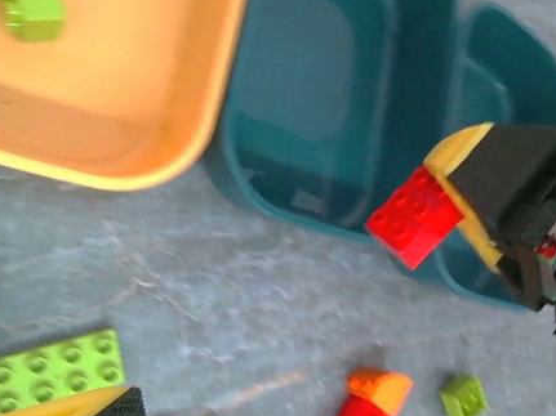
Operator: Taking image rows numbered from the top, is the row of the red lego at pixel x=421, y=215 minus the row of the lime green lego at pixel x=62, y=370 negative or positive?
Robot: negative
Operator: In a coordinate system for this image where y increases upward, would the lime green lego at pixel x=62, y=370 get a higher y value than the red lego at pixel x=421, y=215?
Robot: no
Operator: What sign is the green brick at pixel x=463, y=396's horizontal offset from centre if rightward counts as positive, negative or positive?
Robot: positive
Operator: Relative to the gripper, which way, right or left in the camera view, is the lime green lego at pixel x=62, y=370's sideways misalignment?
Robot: left
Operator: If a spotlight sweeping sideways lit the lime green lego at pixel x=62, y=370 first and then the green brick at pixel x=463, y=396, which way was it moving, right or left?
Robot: right
